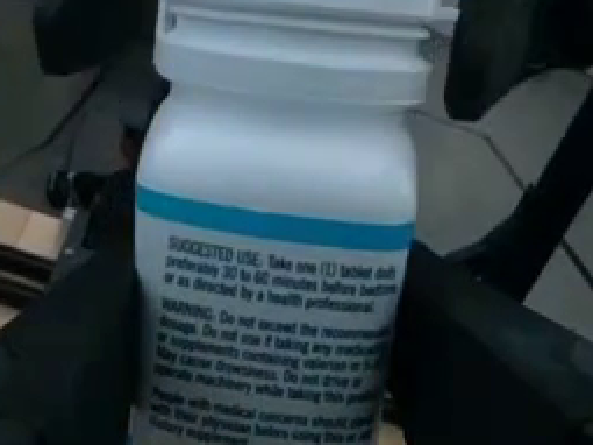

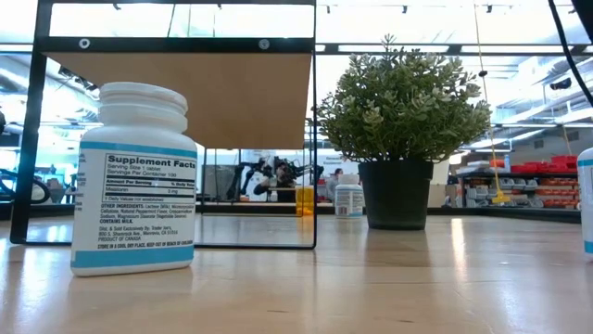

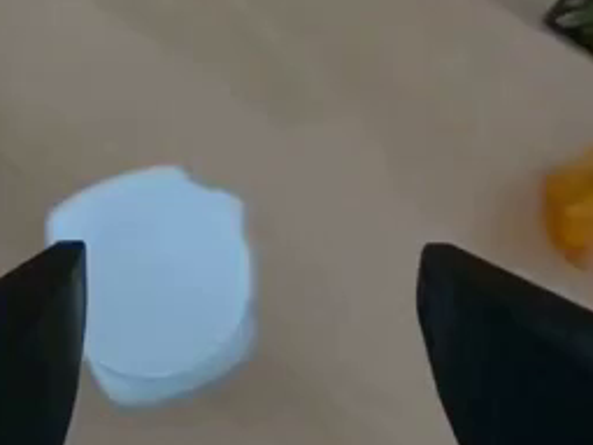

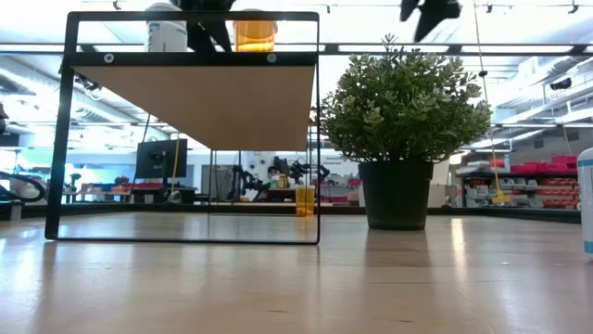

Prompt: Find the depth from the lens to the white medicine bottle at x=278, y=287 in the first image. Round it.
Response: approx. 0.09 m

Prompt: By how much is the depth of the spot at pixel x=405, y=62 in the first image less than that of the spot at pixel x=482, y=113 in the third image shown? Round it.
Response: 0.17 m

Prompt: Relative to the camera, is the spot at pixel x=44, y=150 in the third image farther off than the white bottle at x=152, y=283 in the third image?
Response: yes

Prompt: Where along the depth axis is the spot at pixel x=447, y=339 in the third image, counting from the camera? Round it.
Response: approx. 0.10 m

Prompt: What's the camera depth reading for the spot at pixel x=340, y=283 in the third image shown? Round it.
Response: approx. 0.24 m

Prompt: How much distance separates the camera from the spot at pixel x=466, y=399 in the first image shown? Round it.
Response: approx. 0.08 m

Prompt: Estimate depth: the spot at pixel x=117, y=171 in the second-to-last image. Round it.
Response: approx. 0.23 m

